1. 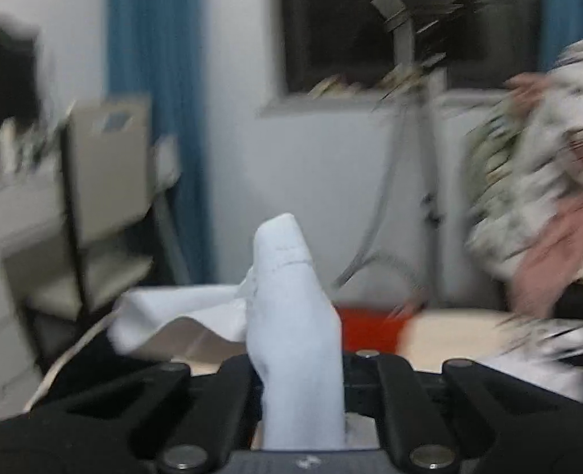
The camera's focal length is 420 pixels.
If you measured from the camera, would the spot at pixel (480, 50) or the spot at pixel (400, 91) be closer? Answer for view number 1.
spot at pixel (400, 91)
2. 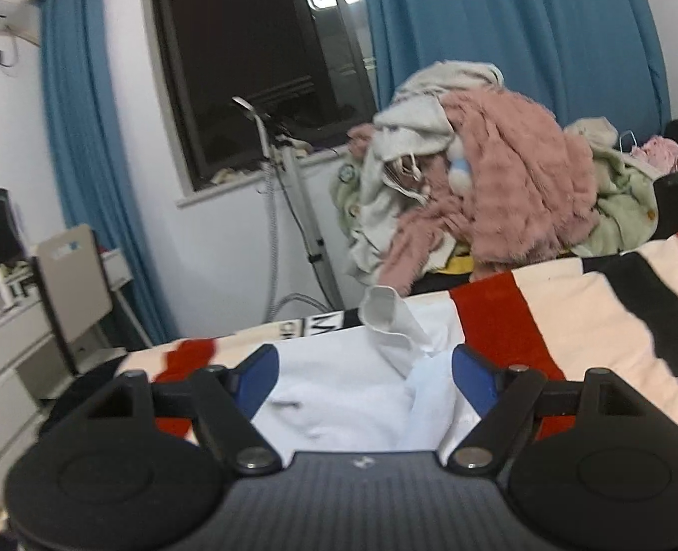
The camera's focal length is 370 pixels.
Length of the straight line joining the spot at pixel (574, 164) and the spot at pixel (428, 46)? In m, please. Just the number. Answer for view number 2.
0.79
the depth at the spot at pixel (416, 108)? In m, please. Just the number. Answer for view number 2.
1.02
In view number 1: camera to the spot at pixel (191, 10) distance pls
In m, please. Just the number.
1.49
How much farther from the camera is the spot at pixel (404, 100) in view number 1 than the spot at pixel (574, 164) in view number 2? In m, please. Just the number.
0.31
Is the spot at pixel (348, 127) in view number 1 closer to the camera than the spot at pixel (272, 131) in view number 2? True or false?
false
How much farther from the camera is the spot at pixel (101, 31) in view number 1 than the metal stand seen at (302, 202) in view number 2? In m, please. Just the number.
0.27
